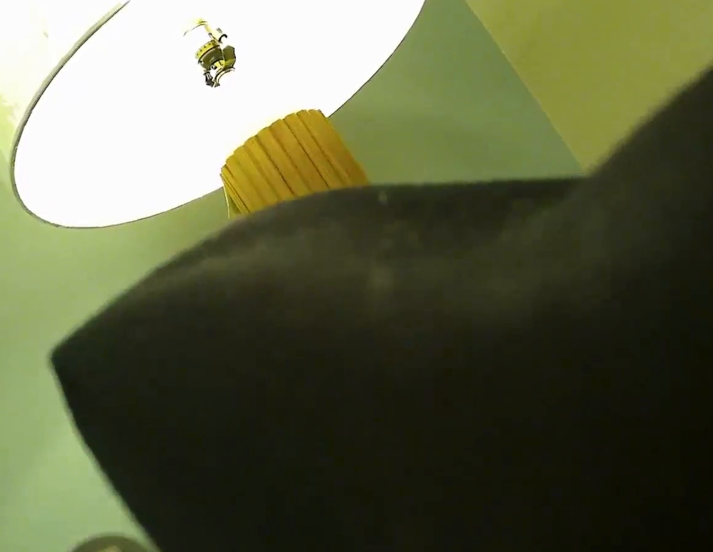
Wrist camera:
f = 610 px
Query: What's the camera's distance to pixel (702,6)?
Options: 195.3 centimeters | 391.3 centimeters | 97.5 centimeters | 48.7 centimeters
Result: 97.5 centimeters
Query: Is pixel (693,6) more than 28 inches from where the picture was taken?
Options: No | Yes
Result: Yes
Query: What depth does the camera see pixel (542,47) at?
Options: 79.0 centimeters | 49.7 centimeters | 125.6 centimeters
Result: 125.6 centimeters
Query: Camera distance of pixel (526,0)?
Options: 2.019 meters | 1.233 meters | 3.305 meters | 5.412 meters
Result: 1.233 meters
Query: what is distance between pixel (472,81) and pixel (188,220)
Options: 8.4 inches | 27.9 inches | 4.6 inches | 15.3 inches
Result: 27.9 inches
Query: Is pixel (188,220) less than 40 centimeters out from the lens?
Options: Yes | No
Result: No
